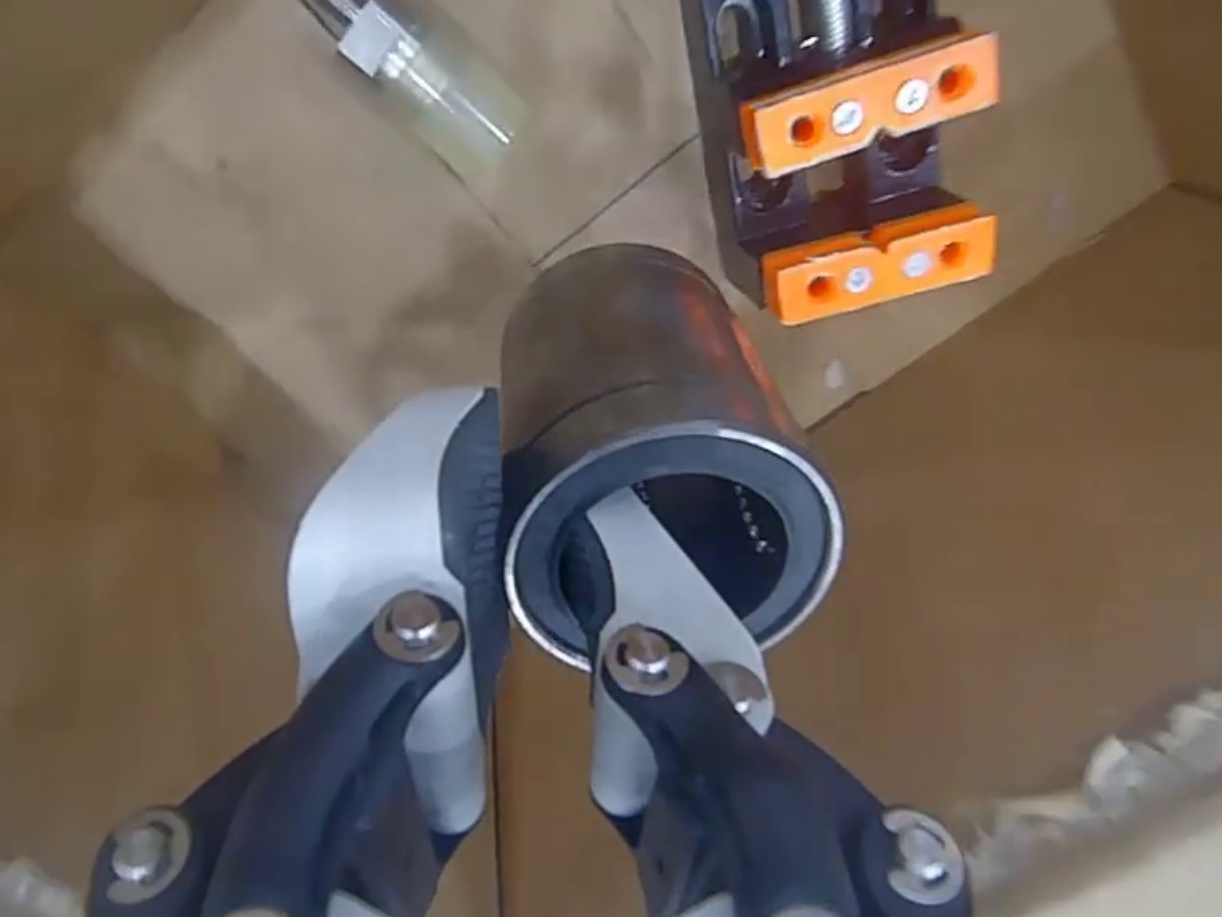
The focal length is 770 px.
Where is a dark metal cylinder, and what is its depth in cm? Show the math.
Location: (629, 375)
Endpoints: (506, 466), (801, 432)
Size in the image = √((801 - 506)² + (466 - 432)²) = 297 px
Actual size ≈ 4.8 cm
Depth = focal length · actual size / size in the image = 770 · 4.8 / 297 = 12.4 cm
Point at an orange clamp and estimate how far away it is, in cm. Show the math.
Location: (816, 280)
Endpoints: (765, 293), (996, 233)
Size in the image = √((996 - 765)² + (293 - 233)²) = 239 px
Actual size ≈ 6.1 cm
Depth = focal length · actual size / size in the image = 770 · 6.1 / 239 = 19.7 cm
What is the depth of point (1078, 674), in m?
0.167
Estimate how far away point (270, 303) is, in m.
0.233
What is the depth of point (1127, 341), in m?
0.213
